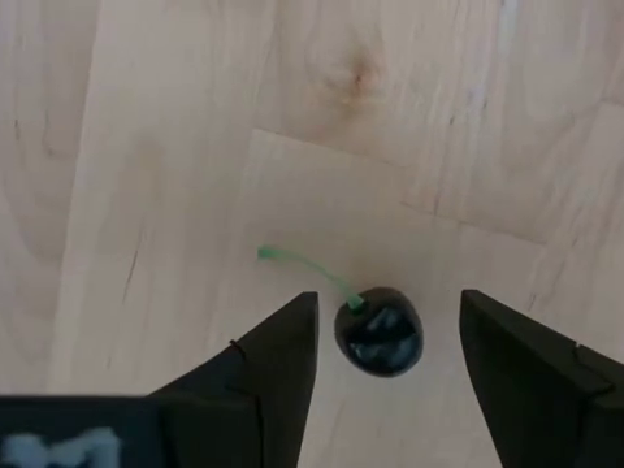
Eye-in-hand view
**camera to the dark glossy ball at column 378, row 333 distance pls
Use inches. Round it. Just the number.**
4

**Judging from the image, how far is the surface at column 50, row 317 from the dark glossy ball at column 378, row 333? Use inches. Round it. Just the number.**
4

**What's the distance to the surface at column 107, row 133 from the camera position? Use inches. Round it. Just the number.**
5

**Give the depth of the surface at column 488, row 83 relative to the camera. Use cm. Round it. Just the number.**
11

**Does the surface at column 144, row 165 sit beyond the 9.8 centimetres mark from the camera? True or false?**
True

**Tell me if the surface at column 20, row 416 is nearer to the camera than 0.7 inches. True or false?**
False

